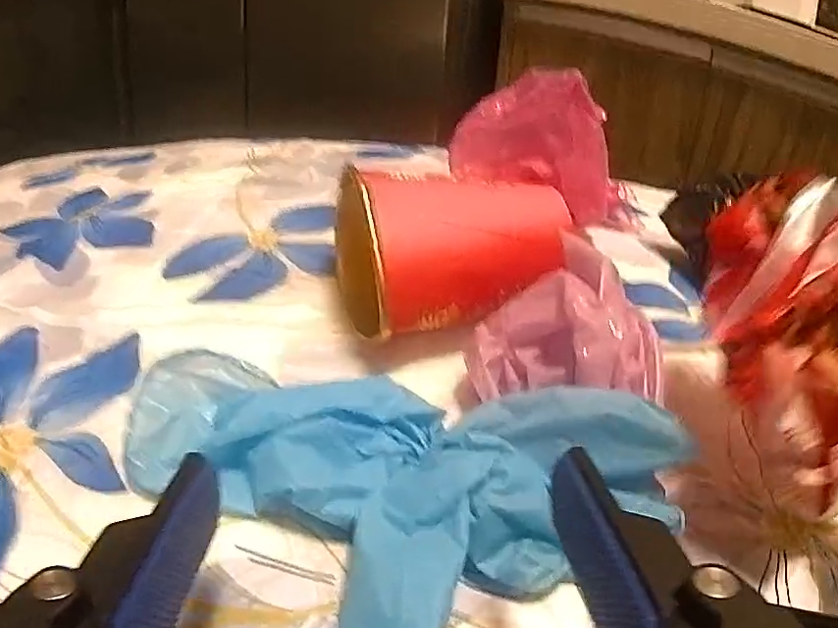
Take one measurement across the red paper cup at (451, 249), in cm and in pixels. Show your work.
Physical size ≈ 5.8 cm
Endpoints: (443, 329), (460, 178)
Size in pixels = sqrt((460 - 443)^2 + (329 - 178)^2) = 152 px
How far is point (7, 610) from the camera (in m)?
0.064
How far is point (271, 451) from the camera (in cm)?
15.9
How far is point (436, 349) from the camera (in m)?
0.228
